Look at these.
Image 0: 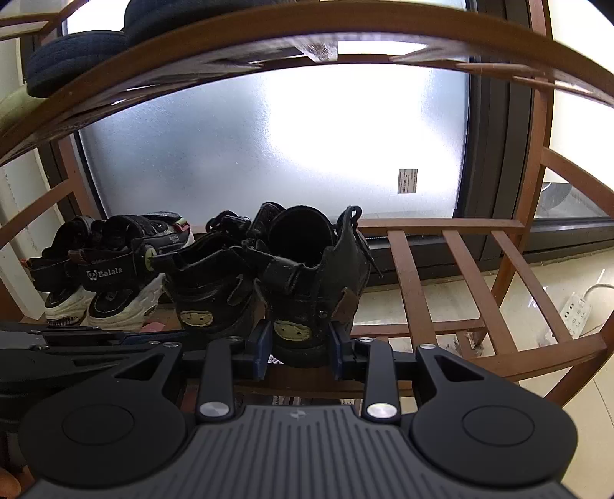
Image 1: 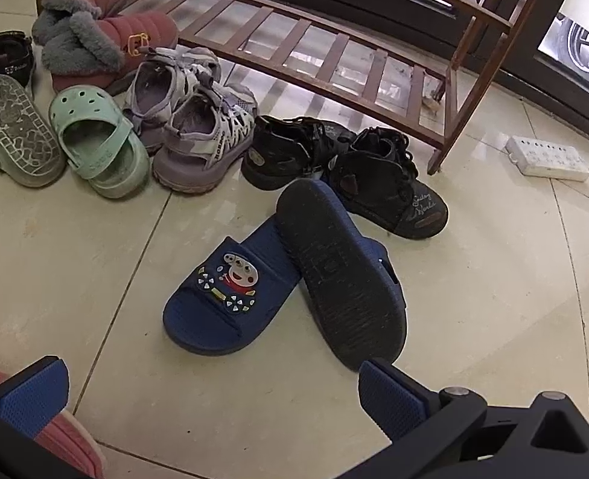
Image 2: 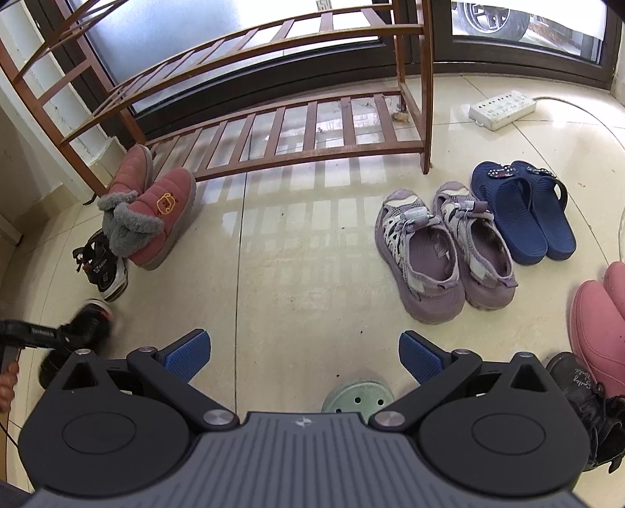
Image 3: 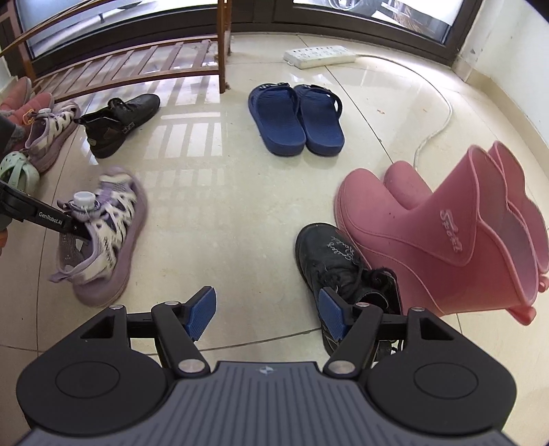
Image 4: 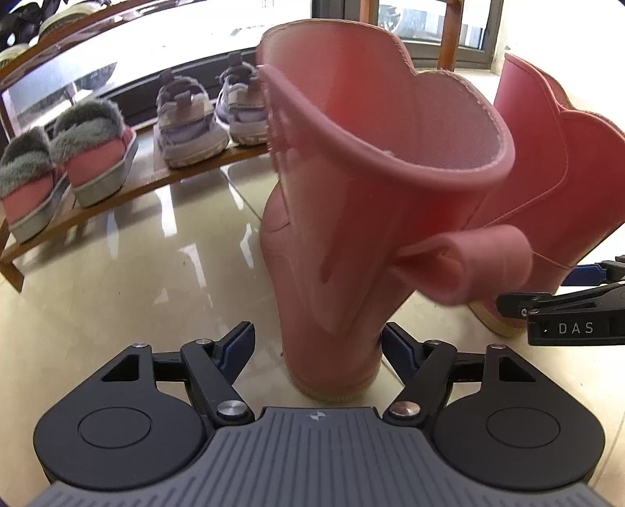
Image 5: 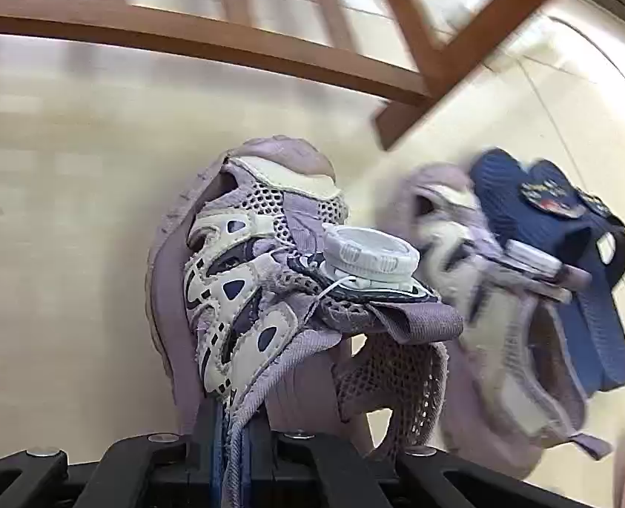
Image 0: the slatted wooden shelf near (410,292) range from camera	24.6 cm
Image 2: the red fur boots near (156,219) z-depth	42.0 cm
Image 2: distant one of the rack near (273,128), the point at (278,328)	the rack near (273,128)
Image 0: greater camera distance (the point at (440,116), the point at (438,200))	the point at (438,200)
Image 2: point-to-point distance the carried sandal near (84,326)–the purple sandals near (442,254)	51.2 cm
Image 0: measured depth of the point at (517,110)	37.6 cm
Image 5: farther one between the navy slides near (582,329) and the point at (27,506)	the navy slides near (582,329)
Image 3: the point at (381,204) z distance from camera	29.3 cm
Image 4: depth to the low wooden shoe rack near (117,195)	26.4 cm
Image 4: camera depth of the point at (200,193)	34.7 cm
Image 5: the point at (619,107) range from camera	73.4 cm
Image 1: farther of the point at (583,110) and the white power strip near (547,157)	the point at (583,110)
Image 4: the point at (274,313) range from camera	24.0 cm
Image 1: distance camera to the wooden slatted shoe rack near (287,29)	69.4 cm
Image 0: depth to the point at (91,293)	26.3 cm
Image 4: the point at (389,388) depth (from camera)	19.9 cm
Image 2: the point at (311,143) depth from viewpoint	48.6 cm
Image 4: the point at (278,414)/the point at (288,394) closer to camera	the point at (278,414)
